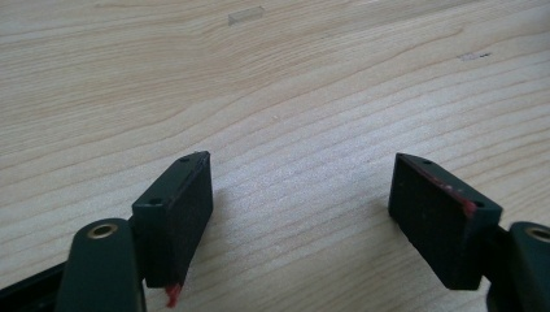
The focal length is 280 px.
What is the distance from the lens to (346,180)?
112mm

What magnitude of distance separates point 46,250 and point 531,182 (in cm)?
18.7

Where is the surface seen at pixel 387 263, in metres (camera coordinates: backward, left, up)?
(-0.097, -0.039, -0.037)

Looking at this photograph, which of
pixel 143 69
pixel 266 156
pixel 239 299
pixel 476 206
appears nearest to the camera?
pixel 476 206

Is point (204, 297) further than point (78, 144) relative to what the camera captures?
No

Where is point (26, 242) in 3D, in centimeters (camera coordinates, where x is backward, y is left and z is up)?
(-10.0, 9.0, -3.0)

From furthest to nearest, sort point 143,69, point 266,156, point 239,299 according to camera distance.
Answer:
1. point 143,69
2. point 266,156
3. point 239,299

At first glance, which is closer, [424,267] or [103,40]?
[424,267]

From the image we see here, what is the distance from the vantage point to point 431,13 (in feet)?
0.540

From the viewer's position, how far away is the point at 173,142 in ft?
0.395

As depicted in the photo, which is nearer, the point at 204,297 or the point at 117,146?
the point at 204,297

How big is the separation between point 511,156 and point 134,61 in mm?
182

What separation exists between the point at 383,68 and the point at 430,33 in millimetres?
42

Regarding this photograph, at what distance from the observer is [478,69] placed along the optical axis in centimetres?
14.3

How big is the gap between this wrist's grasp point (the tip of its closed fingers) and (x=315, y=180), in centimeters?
0.7

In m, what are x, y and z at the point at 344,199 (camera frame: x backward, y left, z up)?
(-0.108, -0.026, -0.016)

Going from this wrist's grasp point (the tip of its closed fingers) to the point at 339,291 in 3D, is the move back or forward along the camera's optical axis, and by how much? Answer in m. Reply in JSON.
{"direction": "back", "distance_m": 0.019}

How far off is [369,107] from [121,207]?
0.113m

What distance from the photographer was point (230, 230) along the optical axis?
10.2 cm

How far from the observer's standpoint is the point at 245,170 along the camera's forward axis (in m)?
0.114

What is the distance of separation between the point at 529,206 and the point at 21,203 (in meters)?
0.196

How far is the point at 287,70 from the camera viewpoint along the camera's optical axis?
0.141 meters

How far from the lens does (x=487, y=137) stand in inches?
4.84

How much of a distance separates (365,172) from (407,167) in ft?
0.107

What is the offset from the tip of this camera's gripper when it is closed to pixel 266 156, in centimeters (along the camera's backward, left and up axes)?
(-0.5, 1.3, 0.6)

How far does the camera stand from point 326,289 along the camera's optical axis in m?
0.093

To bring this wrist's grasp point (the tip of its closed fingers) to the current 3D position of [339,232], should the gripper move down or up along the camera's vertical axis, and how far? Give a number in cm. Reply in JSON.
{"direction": "down", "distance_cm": 2.2}
